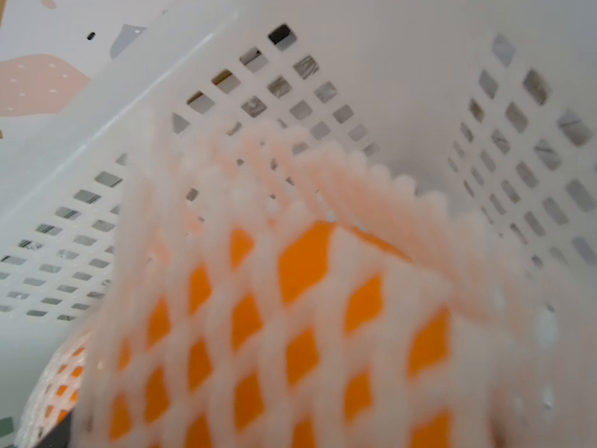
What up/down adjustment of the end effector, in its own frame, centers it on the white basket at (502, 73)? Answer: Up: 66 mm.
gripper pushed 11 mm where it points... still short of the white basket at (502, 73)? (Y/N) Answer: Y.
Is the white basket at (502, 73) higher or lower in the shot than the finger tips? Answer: Higher.
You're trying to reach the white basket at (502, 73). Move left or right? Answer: Right.
